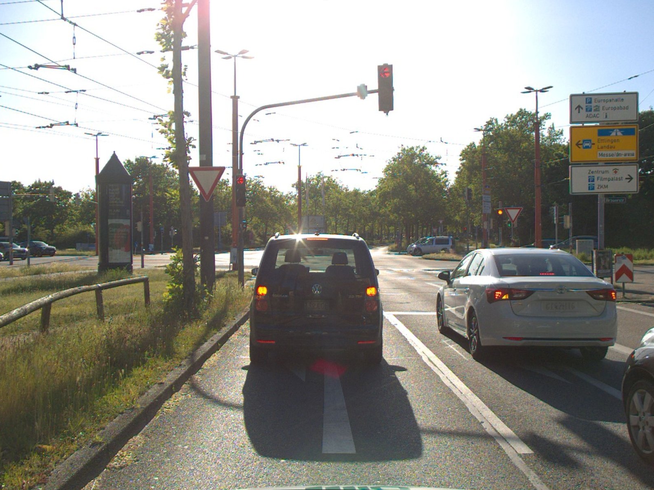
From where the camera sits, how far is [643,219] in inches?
2622

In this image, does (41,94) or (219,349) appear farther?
(41,94)

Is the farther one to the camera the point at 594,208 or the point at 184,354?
the point at 594,208

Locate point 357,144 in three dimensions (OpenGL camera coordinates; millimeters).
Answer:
(1675, 5327, -36635)

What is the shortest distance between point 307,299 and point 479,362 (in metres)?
2.40

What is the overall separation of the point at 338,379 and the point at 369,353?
110 cm

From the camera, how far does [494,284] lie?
8485 millimetres

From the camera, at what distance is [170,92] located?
12.4 metres

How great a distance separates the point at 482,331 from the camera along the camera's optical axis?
882cm

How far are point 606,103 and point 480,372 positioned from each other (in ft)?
56.6

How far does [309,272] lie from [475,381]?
329cm

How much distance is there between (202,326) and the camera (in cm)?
1041

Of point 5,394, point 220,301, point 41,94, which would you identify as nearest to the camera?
point 5,394

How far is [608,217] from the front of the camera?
72679 millimetres

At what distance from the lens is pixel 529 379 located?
761 centimetres

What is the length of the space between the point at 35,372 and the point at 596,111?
2105cm

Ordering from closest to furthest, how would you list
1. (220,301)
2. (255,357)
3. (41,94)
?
1. (255,357)
2. (220,301)
3. (41,94)

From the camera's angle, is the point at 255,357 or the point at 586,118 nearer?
the point at 255,357

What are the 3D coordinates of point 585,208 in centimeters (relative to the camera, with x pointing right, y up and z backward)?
(2696, 363, -6909)

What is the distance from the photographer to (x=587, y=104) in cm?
2240

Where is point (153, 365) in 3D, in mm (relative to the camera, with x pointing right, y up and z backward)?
(-1946, -1290, -7380)

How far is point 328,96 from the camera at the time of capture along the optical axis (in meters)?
17.5

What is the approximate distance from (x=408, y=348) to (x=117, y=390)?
4886 millimetres
